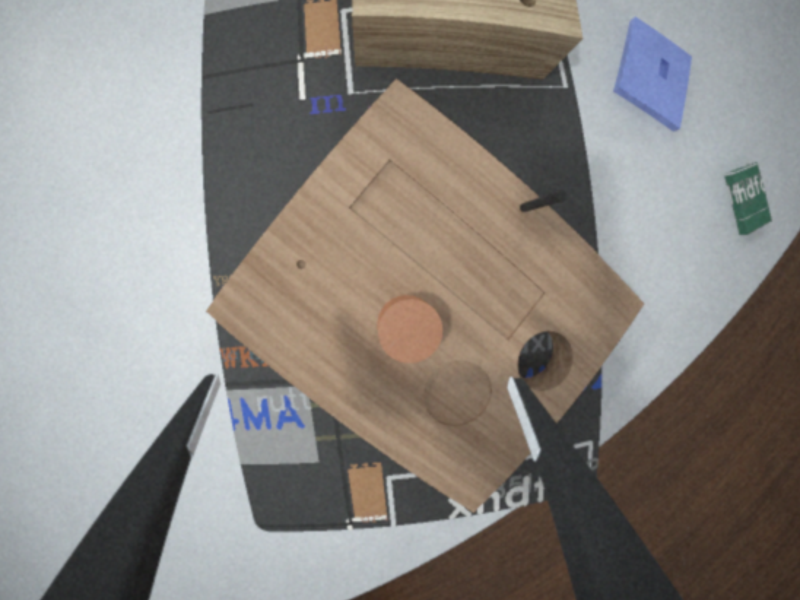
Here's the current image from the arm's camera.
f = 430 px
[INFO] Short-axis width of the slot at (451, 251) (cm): 3
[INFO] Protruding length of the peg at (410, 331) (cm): 2
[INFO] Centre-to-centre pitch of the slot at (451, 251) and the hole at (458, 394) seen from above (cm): 8
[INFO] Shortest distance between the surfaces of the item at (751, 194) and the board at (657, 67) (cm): 6
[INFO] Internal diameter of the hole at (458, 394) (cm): 4
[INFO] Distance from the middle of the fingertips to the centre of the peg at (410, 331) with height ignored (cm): 2
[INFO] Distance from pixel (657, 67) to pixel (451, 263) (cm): 22
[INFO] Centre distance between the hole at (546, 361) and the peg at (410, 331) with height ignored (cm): 8
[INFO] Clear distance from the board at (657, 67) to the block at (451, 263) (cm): 11
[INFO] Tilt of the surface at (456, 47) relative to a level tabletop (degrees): 90
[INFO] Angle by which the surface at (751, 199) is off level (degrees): 0
